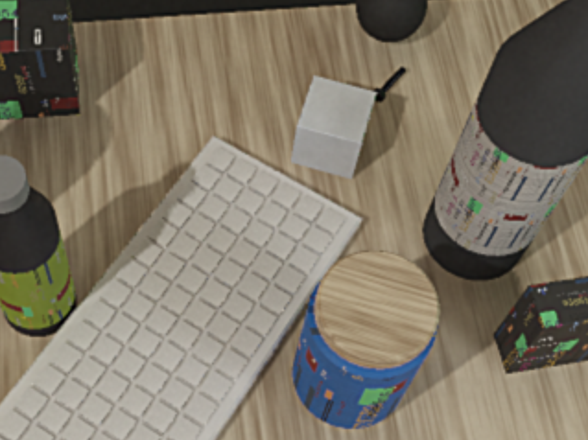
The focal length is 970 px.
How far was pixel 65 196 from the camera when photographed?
712 millimetres

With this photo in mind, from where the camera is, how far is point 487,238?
2.154ft

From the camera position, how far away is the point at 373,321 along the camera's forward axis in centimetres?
55.1

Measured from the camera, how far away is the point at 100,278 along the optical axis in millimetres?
667

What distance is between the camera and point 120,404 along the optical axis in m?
0.618

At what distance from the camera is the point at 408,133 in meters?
0.770

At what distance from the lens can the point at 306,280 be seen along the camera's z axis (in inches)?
26.79

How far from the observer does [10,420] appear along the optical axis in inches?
23.83

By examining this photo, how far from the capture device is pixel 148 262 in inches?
26.47
